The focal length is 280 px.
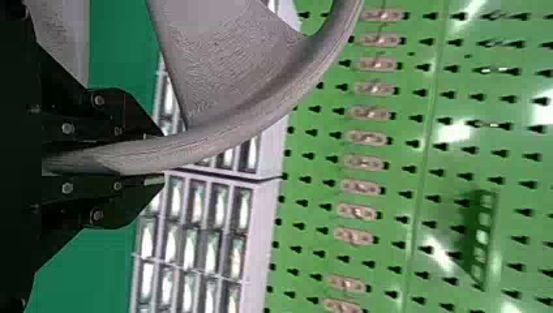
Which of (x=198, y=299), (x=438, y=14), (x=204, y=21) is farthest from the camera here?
(x=438, y=14)

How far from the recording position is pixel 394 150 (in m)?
0.551

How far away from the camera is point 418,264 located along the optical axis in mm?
537

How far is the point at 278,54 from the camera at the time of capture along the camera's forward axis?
0.135 meters

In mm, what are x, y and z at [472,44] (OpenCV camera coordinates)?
(363, -213, 519)

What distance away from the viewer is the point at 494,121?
50.8 centimetres

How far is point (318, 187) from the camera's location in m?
0.587

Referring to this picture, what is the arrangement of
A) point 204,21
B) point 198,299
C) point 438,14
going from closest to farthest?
point 204,21, point 198,299, point 438,14

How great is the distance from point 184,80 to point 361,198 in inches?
19.68

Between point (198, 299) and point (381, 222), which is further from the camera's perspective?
point (381, 222)

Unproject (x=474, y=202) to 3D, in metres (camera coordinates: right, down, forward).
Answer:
(0.359, 0.080, 0.511)

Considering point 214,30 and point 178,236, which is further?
point 178,236

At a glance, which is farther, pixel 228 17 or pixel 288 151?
pixel 288 151

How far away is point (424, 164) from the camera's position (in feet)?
1.762

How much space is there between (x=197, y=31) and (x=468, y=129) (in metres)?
0.555

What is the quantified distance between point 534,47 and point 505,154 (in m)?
0.194

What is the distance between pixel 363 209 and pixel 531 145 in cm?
31.3

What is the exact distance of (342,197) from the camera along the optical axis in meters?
0.574

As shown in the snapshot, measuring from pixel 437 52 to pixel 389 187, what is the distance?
0.273m

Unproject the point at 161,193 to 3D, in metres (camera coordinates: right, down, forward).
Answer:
(-0.206, 0.061, 0.497)

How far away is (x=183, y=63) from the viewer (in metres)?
0.123

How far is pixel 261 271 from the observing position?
0.551m

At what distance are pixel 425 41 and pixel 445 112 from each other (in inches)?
5.76
